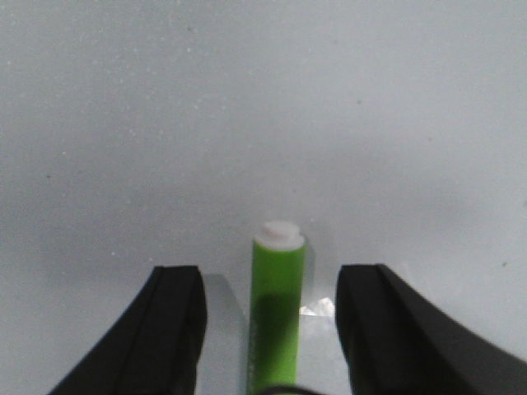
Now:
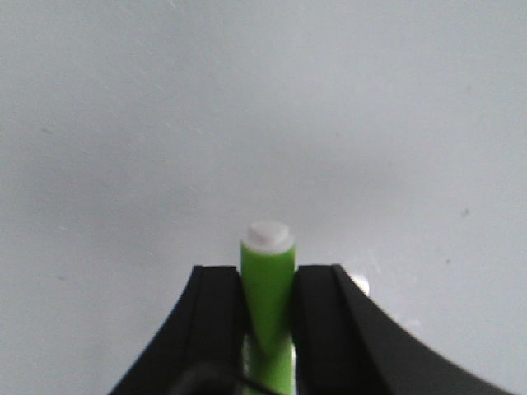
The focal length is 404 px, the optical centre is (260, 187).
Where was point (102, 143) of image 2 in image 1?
[34, 123]
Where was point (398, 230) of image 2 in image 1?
[426, 222]
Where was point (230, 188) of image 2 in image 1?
[204, 175]
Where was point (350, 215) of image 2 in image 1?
[362, 205]
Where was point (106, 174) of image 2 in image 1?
[43, 164]
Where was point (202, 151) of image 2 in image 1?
[165, 129]
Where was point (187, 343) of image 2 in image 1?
on the gripper
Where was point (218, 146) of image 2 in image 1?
[186, 121]
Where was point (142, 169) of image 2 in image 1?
[88, 155]
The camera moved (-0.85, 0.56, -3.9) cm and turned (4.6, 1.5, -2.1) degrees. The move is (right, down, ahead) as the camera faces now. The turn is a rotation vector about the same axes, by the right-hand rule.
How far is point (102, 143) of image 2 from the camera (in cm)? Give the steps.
Match in image 1: (34, 123)
Lens distortion: small
Without the rotation = (34, 123) rotated by (-4.6, -1.5, 2.1) degrees = (24, 147)
Disparity in x = 24 - 102 = -78 px
Pixels from centre = 24 - 260 = -236 px
Depth = (focal length * move right - pixels from centre * move ahead) / disparity = (404 * (-0.85) - (-236) * (-3.9)) / (-78) = (-343.4 - 920.4) / (-78) = -1263.8 / (-78) = 16.2 cm
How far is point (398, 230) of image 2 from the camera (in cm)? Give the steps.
Match in image 1: (426, 222)
Lens distortion: small
Without the rotation = (426, 222) rotated by (-4.6, -1.5, 2.1) degrees = (413, 260)
Disparity in y = 260 - 230 = 30 px
Pixels from centre = 260 - 187 = 73 px
Depth = (focal length * move down - pixels from centre * move ahead) / disparity = (404 * 0.56 - 73 * (-3.9)) / 30 = (226.24 - (-284.7)) / 30 = 510.94 / 30 = 17.0 cm
